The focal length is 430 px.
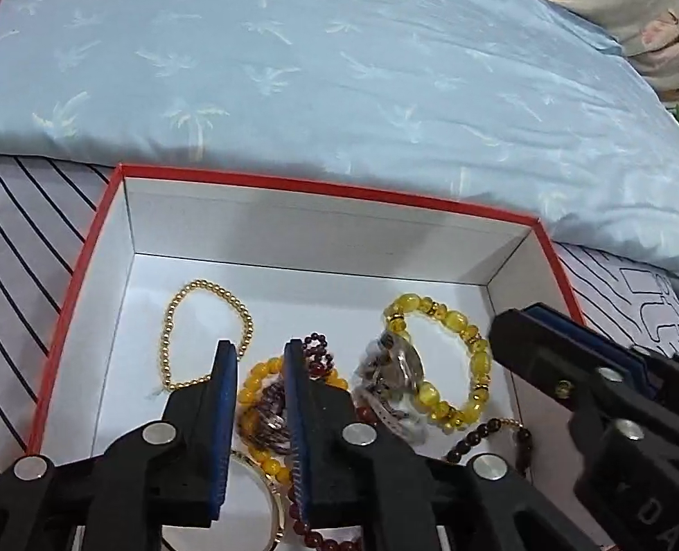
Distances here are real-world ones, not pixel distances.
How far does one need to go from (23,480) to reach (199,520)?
0.033 metres

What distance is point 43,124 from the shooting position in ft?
0.677

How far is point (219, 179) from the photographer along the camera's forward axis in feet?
0.605

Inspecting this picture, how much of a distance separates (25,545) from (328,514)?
51mm

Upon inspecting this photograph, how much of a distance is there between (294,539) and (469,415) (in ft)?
0.356

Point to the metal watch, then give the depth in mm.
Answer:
(391,374), 208 mm

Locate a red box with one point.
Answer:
(329,183)

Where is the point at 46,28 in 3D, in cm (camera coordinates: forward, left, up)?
(26.8, 25.5, 22.4)

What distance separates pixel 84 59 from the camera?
0.823 ft

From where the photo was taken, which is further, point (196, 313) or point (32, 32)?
point (32, 32)

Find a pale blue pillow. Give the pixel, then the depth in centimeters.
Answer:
(294, 55), 32.2 centimeters

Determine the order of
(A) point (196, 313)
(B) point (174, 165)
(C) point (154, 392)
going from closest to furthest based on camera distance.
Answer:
(C) point (154, 392), (A) point (196, 313), (B) point (174, 165)

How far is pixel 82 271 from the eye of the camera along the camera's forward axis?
0.137m

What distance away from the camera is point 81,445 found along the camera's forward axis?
138mm

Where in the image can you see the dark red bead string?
(267,408)

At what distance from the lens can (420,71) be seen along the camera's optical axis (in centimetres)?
37.0

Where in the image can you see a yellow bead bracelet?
[461, 325]

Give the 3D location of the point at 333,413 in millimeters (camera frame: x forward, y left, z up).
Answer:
(90, 1, -30)

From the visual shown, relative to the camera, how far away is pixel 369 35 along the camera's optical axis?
1.290 ft

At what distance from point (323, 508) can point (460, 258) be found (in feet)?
0.663

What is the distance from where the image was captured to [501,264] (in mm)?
259

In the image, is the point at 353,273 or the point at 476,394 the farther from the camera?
the point at 353,273

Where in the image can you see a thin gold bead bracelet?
(166, 339)
